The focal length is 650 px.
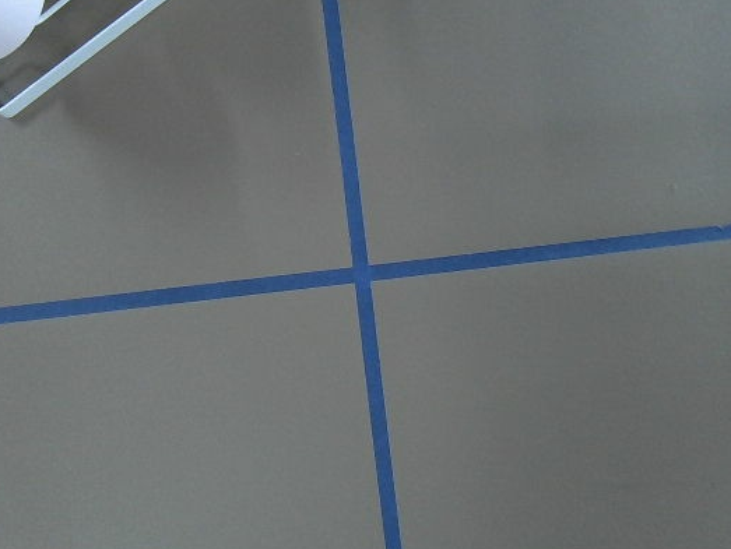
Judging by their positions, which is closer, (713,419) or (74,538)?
(74,538)

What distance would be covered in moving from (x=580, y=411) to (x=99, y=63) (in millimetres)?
367

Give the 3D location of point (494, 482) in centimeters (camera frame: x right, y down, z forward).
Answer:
(8.0, 13.0, 40.5)

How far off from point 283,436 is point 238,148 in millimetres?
179

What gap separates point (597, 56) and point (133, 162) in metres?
0.30

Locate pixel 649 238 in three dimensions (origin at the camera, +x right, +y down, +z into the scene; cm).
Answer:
(18.1, -2.3, 41.5)

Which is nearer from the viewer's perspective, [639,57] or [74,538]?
[74,538]

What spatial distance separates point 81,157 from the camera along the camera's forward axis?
1.292ft

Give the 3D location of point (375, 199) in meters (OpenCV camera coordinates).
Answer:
(0.006, -0.047, 0.405)

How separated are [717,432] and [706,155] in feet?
0.58

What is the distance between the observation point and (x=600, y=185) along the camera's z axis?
0.41 meters

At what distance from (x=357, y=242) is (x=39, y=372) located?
0.678 feet

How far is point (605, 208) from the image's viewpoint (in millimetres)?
414

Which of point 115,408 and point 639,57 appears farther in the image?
point 639,57

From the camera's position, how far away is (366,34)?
40.7 centimetres

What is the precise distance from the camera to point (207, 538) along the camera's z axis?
393mm

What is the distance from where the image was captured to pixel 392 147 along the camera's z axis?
40.6 cm

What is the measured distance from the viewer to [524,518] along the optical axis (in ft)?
1.33

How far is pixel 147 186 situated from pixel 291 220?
0.293 feet

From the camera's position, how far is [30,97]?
388mm

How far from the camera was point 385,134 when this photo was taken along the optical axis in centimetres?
40.6
